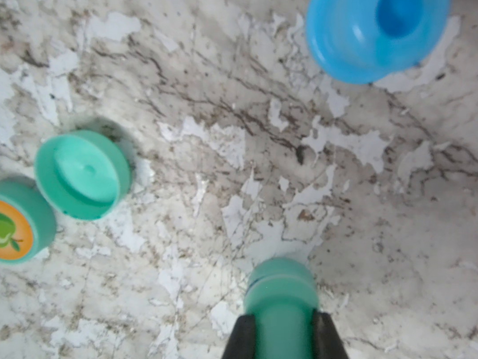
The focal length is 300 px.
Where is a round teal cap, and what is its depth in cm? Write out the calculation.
Position in the image: (82, 168)
Endpoints: (50, 203), (112, 142)
Size in the image = √((112 - 50)² + (203 - 142)²) = 87 px
True size ≈ 2.9 cm
Depth = focal length · true size / size in the image = 300 · 2.9 / 87 = 10.0 cm
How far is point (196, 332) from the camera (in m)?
0.121
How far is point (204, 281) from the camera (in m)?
0.112
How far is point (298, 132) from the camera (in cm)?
9.3
